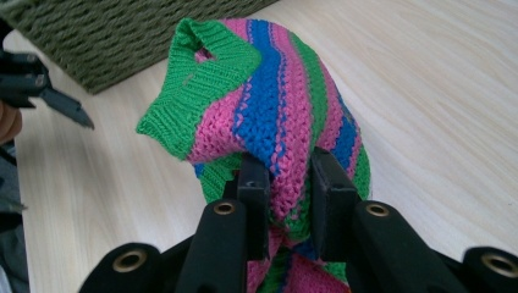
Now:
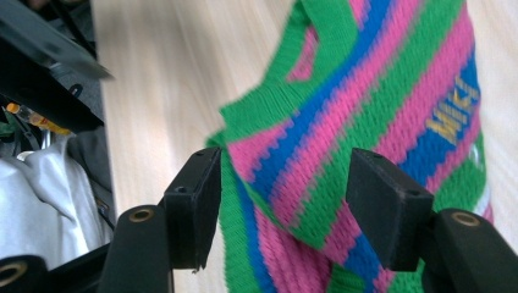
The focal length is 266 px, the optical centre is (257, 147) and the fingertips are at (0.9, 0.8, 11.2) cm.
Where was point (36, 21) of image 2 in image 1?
out of view
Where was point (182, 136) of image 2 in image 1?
[85, 227]
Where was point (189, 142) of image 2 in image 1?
[90, 230]
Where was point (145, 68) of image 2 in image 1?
[58, 181]
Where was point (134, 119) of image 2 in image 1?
[48, 218]
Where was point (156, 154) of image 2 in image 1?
[65, 244]
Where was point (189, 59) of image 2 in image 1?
[91, 171]
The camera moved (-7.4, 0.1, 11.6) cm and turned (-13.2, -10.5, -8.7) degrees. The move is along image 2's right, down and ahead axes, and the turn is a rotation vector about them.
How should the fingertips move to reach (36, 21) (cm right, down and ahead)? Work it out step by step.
Match in image 1: out of view, so can't triangulate
Depth ≈ 9.5 cm
Right of the camera = (x − centre x) × depth ÷ focal length = (36 − 257) × 9.5 ÷ 266 = -7.9 cm
Down from the camera = (y − centre y) × depth ÷ focal length = (21 − 147) × 9.5 ÷ 266 = -4.5 cm
Offset = (right, down, depth) − fingertips = (-7.9, -4.5, 9.5) − (0.9, 0.8, 11.2) = (-8.8, -5.3, -1.7) cm
Between the fingers? no
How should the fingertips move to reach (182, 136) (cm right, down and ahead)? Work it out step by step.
Match in image 1: (85, 227)
Lens distortion: small
Corrected for the turn = (85, 227) rotated by (13.2, 10.5, 8.7) degrees = (147, 139)
Parallax in x = 147 − 182 = -35 px
Pixels from centre = 147 − 257 = -110 px
Depth = (focal length × move right − pixels from centre × move ahead) ÷ parallax = (266 × (-7.4) − (-110) × 11.6) ÷ (-35) = (-1968.4 − (-1276)) ÷ (-35) = -692.4 ÷ (-35) = 19.8 cm
Right of the camera = (x − centre x) × depth ÷ focal length = (182 − 257) × 19.8 ÷ 266 = -5.6 cm
Down from the camera = (y − centre y) × depth ÷ focal length = (136 − 147) × 19.8 ÷ 266 = -0.8 cm
Offset = (right, down, depth) − fingertips = (-5.6, -0.8, 19.8) − (0.9, 0.8, 11.2) = (-6.5, -1.6, 8.6) cm
Between the fingers? no
